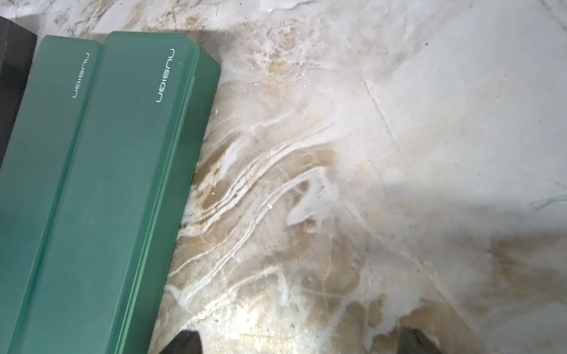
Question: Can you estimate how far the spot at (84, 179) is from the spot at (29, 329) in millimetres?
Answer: 85

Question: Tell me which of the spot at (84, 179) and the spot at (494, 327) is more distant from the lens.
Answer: spot at (84, 179)

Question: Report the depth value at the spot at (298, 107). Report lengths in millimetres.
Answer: 148

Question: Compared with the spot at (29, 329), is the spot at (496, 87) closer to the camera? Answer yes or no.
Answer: Yes.

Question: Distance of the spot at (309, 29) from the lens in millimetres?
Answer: 151

